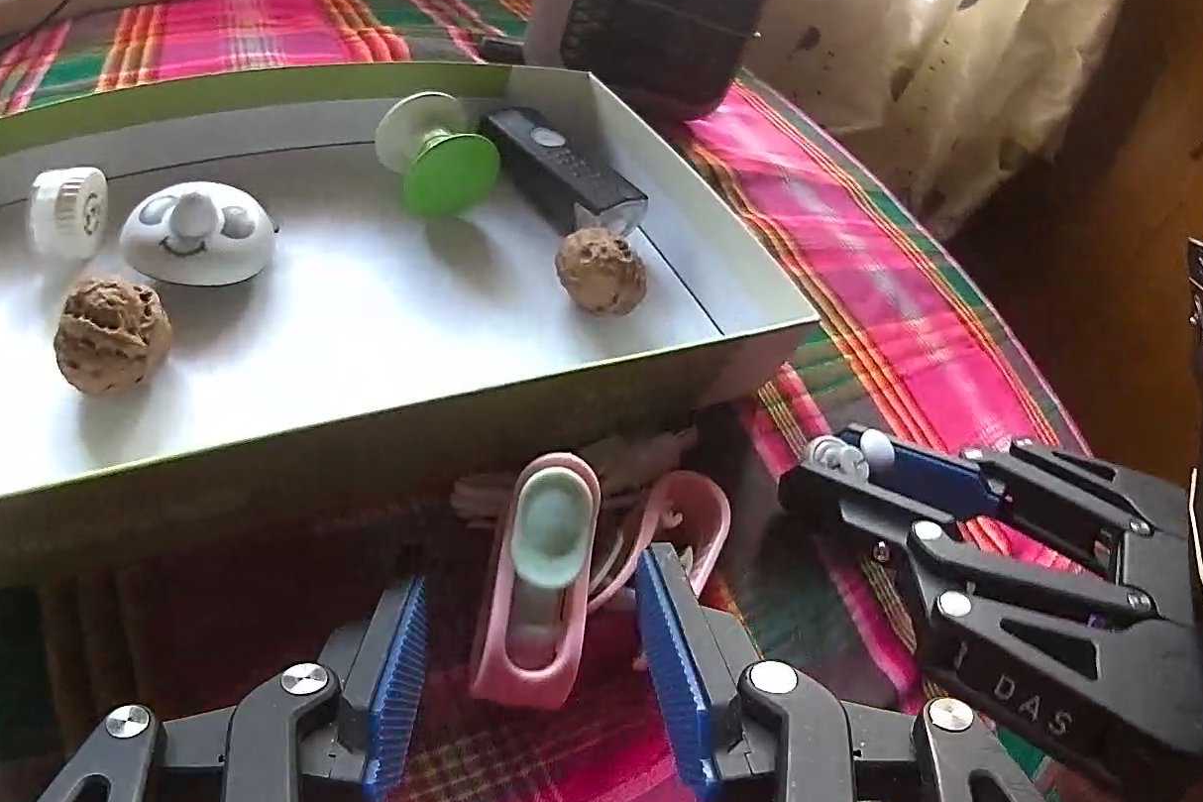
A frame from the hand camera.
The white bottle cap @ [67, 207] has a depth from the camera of 123 mm.
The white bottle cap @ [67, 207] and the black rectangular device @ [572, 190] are 155 mm apart.
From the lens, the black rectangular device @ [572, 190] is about 191 mm away.
